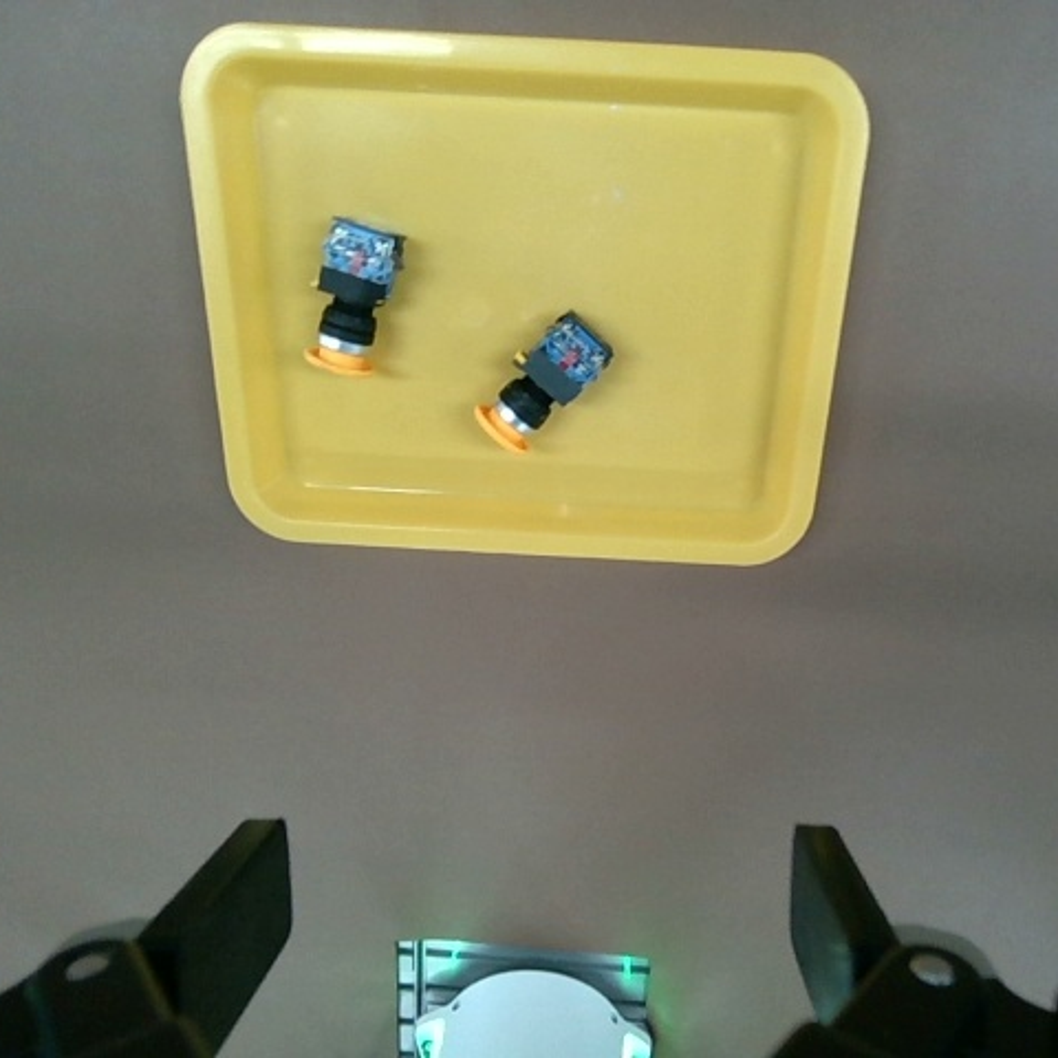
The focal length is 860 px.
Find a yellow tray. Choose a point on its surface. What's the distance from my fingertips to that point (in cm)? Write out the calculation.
Where the fingertips would meet: at (551, 843), depth ~ 16.4 cm
Yellow tray: at (653, 188), depth ~ 44.7 cm
Forward = object depth - fingertip depth = 44.7 - 16.4 = 28.3 cm
Right of the fingertips ~ 3.5 cm
Down from the fingertips ~ -24.1 cm
Straight-line distance = sqrt(forward**2 + right**2 + down**2) = sqrt(28.3**2 + 3.5**2 + (-24.1)**2) = 37.3 cm
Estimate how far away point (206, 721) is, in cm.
58.1
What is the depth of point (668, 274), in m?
0.464
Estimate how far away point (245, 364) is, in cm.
46.4
